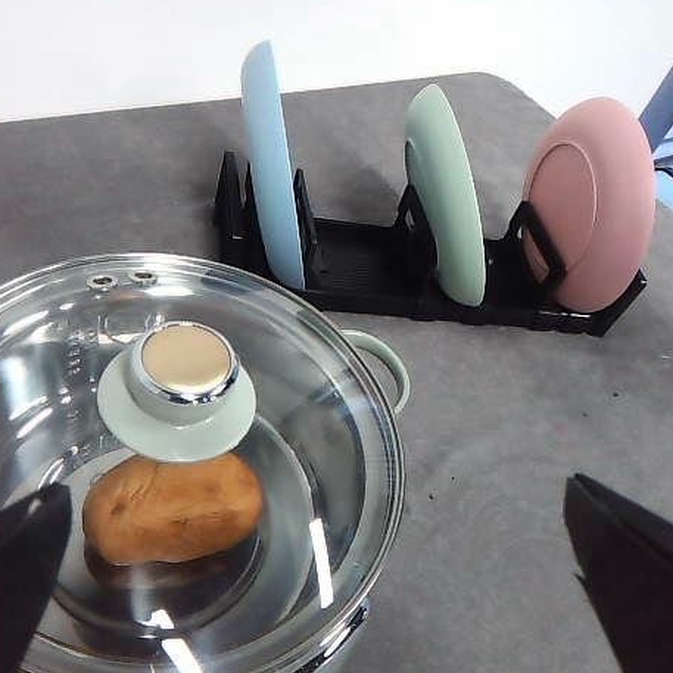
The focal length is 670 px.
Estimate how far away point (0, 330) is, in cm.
34.7
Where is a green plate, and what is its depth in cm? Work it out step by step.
Pixel: (435, 152)
Edge pixels: (419, 94), (471, 305)
Size in pixels = √((471 − 419)² + (305 − 94)²) = 217 px
True size ≈ 18.6 cm
Depth = focal length × true size ÷ size in pixels = 670 × 18.6 ÷ 217 = 57.4 cm
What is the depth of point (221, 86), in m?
0.816
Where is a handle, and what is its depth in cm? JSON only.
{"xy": [360, 339], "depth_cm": 43.1}
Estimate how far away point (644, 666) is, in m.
0.096
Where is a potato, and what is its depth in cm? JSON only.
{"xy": [150, 511], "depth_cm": 34.2}
